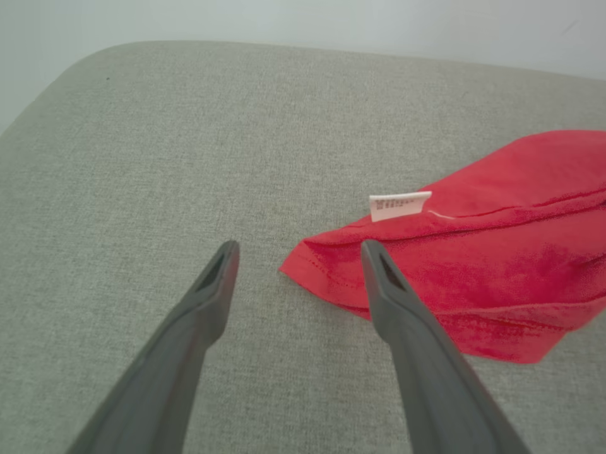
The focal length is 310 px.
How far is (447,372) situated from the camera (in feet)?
0.209

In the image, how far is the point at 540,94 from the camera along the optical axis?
0.862ft

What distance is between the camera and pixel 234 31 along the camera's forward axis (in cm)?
39.7

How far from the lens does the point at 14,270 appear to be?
0.537 ft

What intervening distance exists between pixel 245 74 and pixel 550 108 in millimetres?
258

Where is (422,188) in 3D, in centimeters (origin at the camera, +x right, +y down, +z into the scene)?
(7.0, -2.3, 18.4)

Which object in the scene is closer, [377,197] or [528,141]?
[377,197]

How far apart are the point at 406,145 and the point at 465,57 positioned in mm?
307

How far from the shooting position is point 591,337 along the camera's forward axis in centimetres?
14.5

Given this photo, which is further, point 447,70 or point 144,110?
point 447,70

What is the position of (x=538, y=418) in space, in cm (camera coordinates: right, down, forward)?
(9.9, 8.1, 13.0)

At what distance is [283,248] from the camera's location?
6.61 inches

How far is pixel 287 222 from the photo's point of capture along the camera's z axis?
177mm

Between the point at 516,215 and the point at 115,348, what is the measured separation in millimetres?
202

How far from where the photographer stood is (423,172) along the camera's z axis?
0.199 metres

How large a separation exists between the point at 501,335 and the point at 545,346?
0.80 inches

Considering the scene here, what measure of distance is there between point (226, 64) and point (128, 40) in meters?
0.238

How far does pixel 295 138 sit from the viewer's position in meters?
0.216

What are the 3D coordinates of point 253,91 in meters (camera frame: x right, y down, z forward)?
(-0.041, -0.111, 0.249)

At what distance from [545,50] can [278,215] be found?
0.466 meters

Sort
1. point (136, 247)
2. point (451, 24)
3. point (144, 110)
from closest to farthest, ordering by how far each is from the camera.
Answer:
1. point (136, 247)
2. point (144, 110)
3. point (451, 24)

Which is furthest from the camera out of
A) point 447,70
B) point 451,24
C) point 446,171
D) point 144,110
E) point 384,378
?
point 451,24

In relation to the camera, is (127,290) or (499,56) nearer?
(127,290)
